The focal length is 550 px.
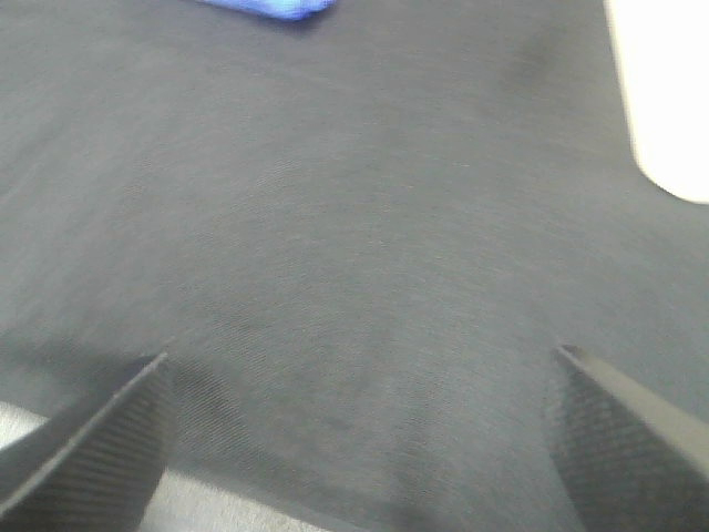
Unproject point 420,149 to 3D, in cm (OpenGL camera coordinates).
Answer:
(4.3, 6.4, -36.3)

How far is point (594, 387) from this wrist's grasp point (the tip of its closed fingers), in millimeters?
48

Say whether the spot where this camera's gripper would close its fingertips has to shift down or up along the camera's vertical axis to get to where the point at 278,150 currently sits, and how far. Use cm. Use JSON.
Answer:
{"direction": "up", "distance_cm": 9.6}

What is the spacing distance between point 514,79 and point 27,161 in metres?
0.334

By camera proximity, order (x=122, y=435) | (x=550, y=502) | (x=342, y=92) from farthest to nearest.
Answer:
(x=342, y=92) → (x=550, y=502) → (x=122, y=435)

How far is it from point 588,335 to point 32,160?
0.366 m

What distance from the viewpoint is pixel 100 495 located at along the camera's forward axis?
0.088 metres

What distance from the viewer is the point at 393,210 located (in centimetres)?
34.4

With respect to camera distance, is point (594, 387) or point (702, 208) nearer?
point (594, 387)

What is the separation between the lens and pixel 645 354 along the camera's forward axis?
0.999 ft

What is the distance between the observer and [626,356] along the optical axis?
0.996 feet

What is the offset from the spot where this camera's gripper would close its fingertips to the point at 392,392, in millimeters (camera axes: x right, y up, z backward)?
(20, -47, -177)

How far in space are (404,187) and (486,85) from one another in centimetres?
10.0

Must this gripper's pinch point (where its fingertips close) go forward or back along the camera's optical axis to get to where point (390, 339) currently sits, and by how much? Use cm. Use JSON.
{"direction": "forward", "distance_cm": 18.9}

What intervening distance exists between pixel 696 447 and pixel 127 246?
324mm

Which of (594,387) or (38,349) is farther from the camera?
(38,349)

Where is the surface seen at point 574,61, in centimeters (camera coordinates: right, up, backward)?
(15.4, 13.0, -39.2)

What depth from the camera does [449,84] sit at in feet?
1.263

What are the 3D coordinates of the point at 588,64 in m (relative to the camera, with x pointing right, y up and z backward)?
(0.163, 0.127, -0.391)

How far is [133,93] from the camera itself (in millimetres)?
397

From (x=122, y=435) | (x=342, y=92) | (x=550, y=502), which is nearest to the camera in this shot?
(x=122, y=435)

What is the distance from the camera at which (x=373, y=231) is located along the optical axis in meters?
0.338

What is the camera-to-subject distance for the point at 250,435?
0.290 m

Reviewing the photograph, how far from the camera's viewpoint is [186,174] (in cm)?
36.6

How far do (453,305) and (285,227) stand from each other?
11.3 cm

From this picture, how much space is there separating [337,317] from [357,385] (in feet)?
0.130

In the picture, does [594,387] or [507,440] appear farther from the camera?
[507,440]
